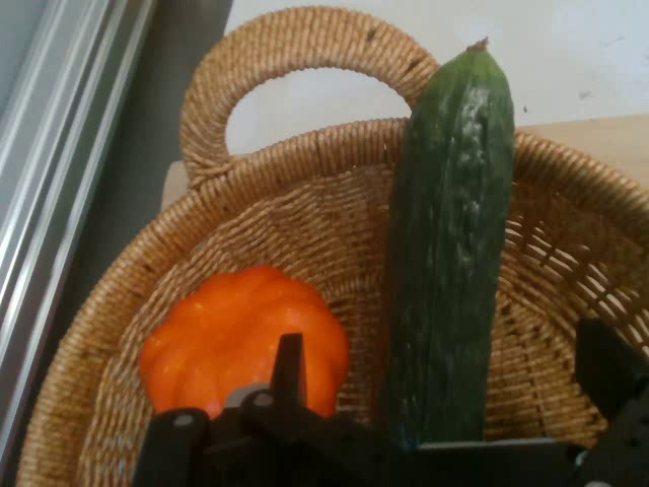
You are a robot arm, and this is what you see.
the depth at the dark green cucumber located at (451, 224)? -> 19.1 centimeters.
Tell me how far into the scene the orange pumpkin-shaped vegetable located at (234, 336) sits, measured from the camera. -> 22.7 centimeters.
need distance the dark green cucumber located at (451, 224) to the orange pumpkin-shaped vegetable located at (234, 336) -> 9.1 centimeters.
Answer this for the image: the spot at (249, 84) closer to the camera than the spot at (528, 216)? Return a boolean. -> True
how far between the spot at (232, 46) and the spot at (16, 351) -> 33.4 centimeters.
